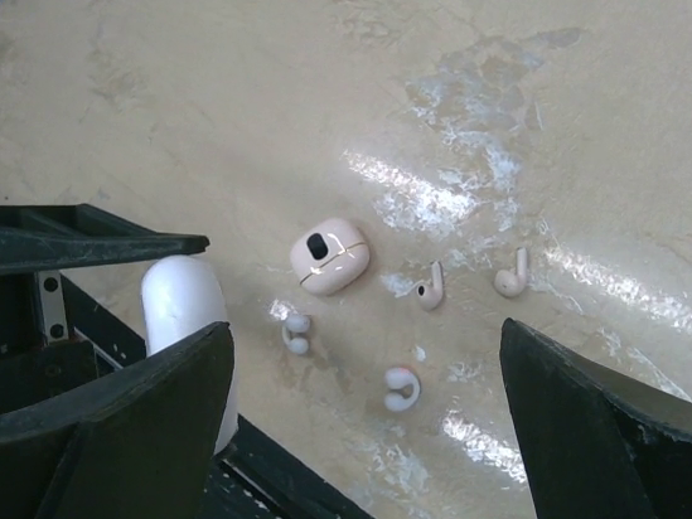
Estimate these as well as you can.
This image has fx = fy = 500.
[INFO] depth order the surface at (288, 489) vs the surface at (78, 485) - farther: surface at (288, 489)
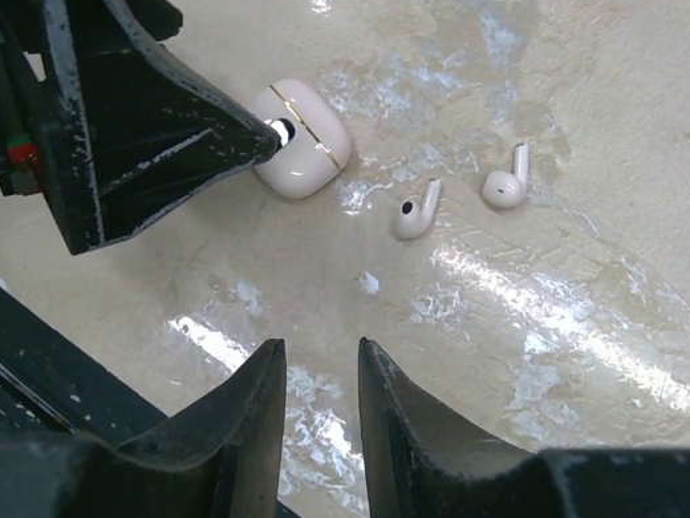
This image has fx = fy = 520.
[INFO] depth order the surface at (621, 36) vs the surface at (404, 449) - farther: surface at (621, 36)
